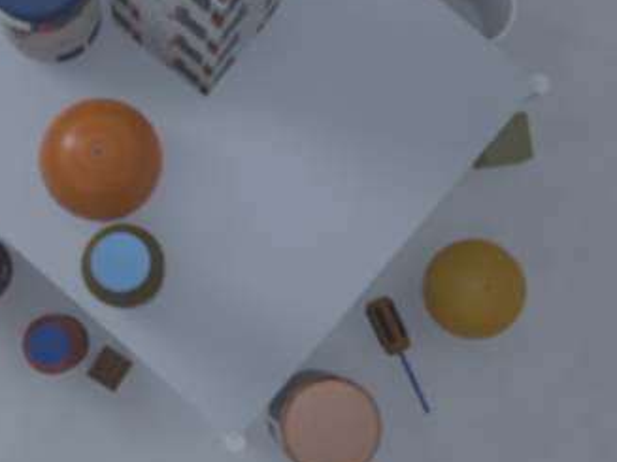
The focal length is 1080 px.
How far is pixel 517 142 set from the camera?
0.893m

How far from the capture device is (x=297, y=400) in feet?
2.562

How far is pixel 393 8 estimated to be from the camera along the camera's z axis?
71.2 cm

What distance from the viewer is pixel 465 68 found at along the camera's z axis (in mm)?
715

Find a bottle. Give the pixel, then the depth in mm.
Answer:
[123,266], 549 mm

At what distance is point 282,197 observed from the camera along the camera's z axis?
0.692m

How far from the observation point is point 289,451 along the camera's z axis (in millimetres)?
779

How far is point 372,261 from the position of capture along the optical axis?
69.7 centimetres

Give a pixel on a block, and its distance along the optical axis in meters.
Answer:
[110,368], 0.858 meters

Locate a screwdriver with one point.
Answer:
[393,336]

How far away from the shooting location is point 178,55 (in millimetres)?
638
